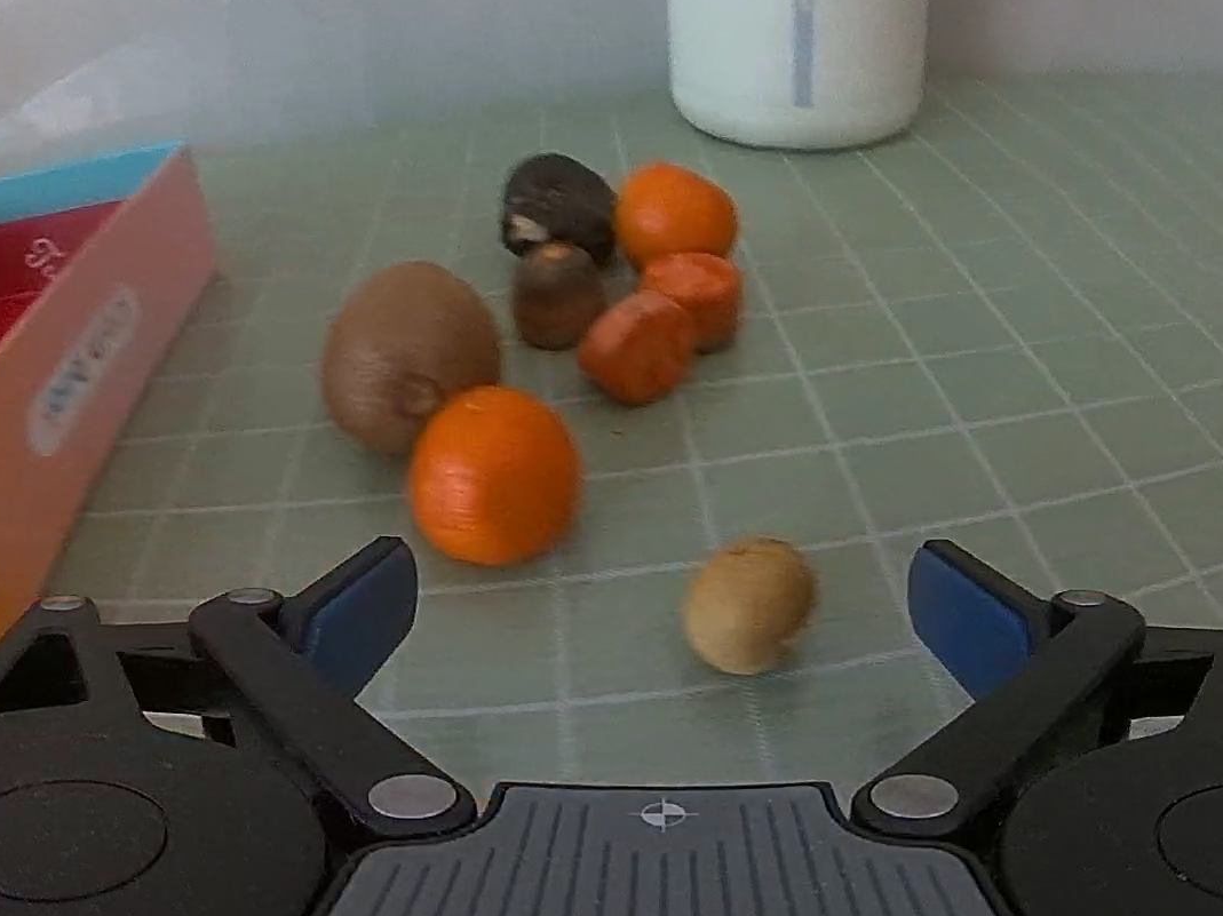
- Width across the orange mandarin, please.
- 1.6 inches
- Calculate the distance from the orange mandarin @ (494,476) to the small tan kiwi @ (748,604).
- 2.4 inches
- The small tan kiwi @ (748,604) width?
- 0.9 inches
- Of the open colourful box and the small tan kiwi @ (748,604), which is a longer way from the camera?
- The open colourful box
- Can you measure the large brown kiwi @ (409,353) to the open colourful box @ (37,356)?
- 4.5 inches
